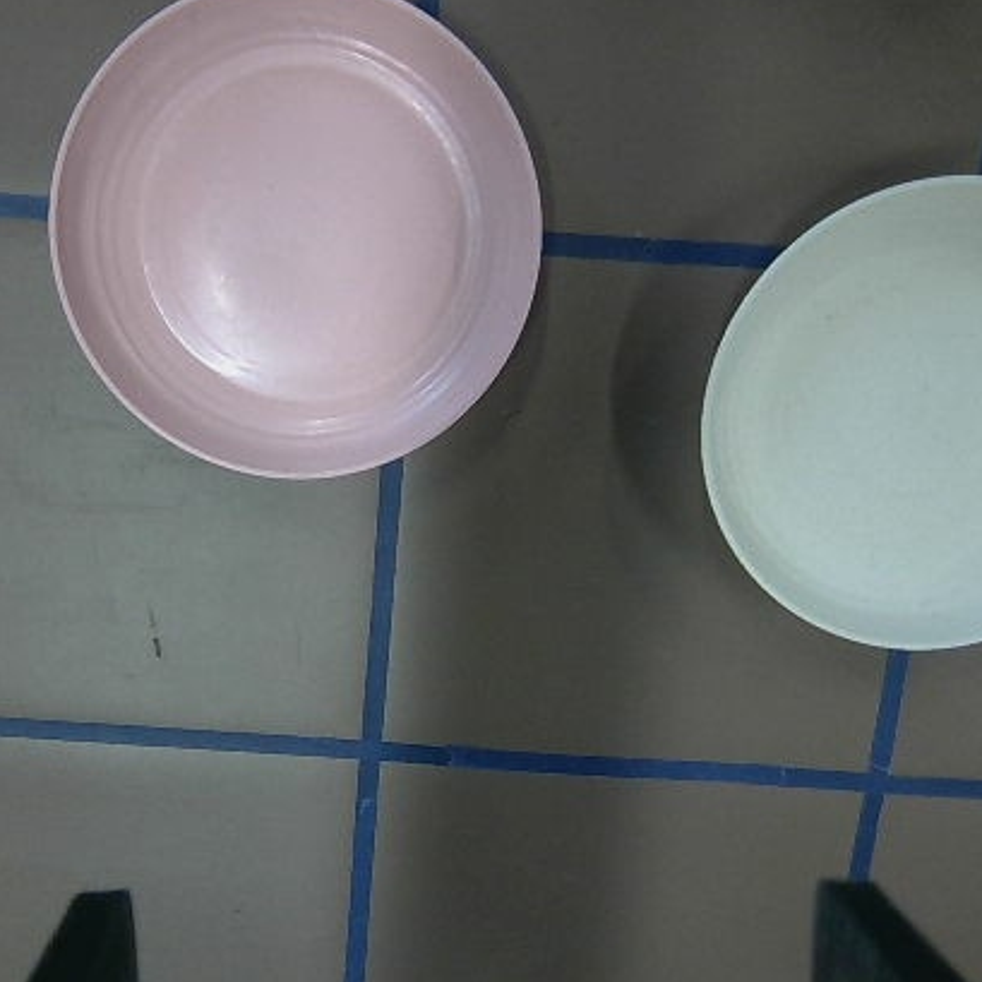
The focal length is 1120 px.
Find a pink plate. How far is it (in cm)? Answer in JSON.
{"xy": [296, 195], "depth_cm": 46.4}
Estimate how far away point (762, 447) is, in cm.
48.3
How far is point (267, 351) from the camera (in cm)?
47.9
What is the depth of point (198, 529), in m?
0.502
